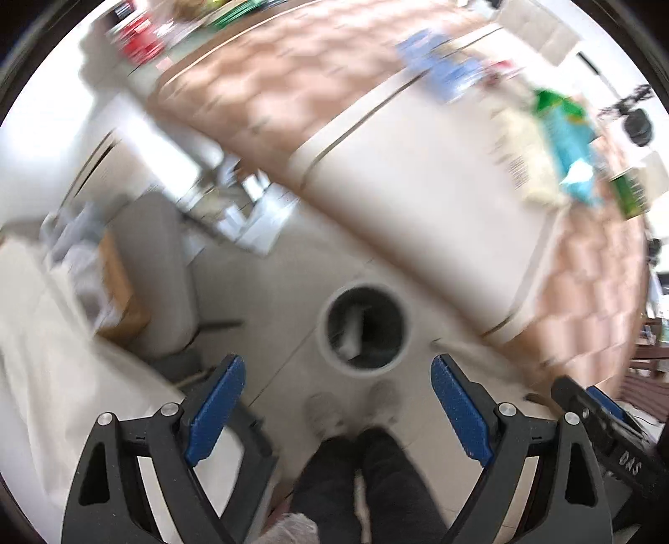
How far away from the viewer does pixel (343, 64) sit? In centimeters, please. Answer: 24 centimeters.
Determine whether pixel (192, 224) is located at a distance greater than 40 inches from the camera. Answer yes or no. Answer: No
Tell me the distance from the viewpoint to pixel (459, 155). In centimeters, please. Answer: Close to 23 centimeters.
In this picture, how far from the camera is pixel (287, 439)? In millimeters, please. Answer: About 813 millimeters.
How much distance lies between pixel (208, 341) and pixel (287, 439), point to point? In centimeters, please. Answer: Looks like 46 centimeters.
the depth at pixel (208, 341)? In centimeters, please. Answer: Pixel (208, 341) sits about 84 centimeters away.
